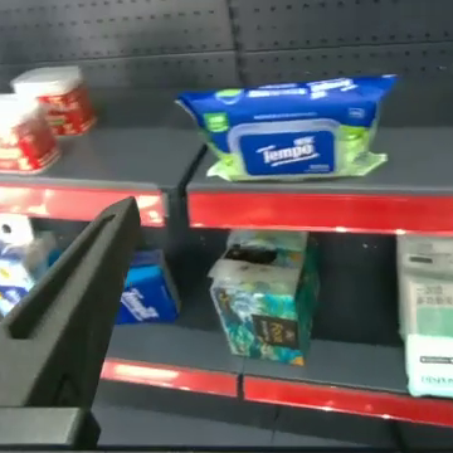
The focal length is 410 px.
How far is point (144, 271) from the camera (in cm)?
67.7
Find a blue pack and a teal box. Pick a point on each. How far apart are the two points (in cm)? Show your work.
Blue pack: at (288, 131), depth ≈ 38.3 cm
Teal box: at (263, 291), depth ≈ 58.0 cm
Offset across the image ≈ 17.8 cm
Depth offset = 58.0 - 38.3 = 19.7 cm
Distance = √(offset across the image² + depth offset²) = √(17.8² + 19.7²) = 26.6 cm
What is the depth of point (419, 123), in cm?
50.2
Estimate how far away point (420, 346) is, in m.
0.631
